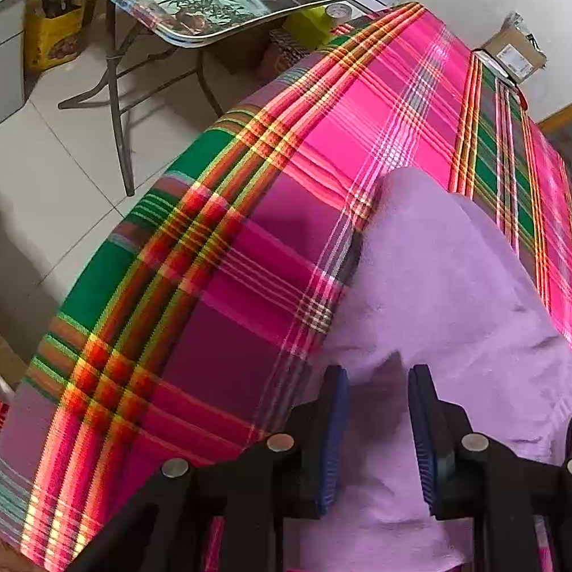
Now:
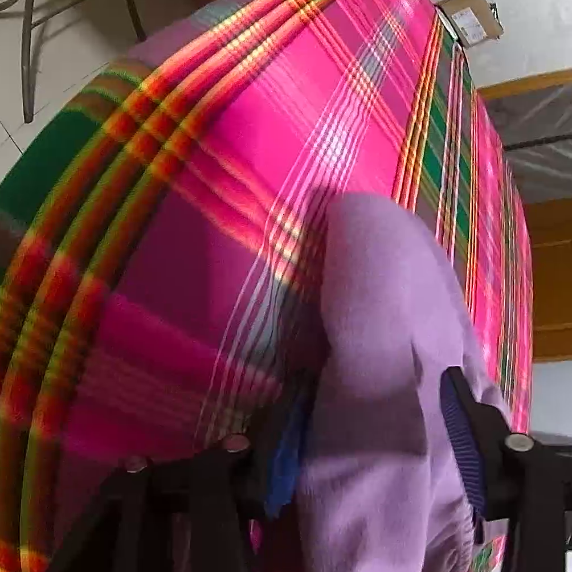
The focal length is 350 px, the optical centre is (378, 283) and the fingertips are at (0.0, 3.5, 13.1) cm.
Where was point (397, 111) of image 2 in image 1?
[445, 133]
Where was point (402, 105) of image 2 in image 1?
[448, 129]
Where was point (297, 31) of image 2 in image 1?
[350, 83]
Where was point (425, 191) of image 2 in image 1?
[482, 193]
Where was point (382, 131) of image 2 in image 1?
[433, 147]
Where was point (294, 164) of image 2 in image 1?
[362, 167]
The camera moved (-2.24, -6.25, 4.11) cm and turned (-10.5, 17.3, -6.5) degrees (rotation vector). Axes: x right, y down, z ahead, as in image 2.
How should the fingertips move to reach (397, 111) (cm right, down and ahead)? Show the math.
Match in image 1: (445, 133)
Lens distortion: noticeable, but triangulation still works here
Corrected for the turn = (445, 133) rotated by (10.5, -17.3, 6.5) degrees = (361, 57)
Shift in y = 57 - 111 = -54 px
Pixels from centre = 57 - 283 = -226 px
Depth = (focal length · move down - pixels from centre · move ahead) / shift = (350 · (-6.25) - (-226) · 4.11) / (-54) = (-2187.5 - (-928.86)) / (-54) = -1258.64 / (-54) = 23.3 cm
Right of the camera ≈ 1.4 cm
Down from the camera ≈ -12.5 cm
Offset = (right, down, depth) - fingertips = (1.4, -12.5, 23.3) - (0.0, 3.5, 13.1) = (1.4, -16.0, 10.2) cm
If I closed now, would that point be between the fingertips? no
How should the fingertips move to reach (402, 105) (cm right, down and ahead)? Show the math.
Match in image 1: (448, 129)
Lens distortion: noticeable, but triangulation still works here
Corrected for the turn = (448, 129) rotated by (10.5, -17.3, 6.5) degrees = (365, 53)
Shift in y = 53 - 105 = -52 px
Pixels from centre = 53 - 283 = -230 px
Depth = (focal length · move down - pixels from centre · move ahead) / shift = (350 · (-6.25) - (-230) · 4.11) / (-52) = (-2187.5 - (-945.3)) / (-52) = -1242.2 / (-52) = 23.9 cm
Right of the camera ≈ 1.8 cm
Down from the camera ≈ -13.4 cm
Offset = (right, down, depth) - fingertips = (1.8, -13.4, 23.9) - (0.0, 3.5, 13.1) = (1.8, -16.9, 10.8) cm
If I closed now, would that point be between the fingertips? no
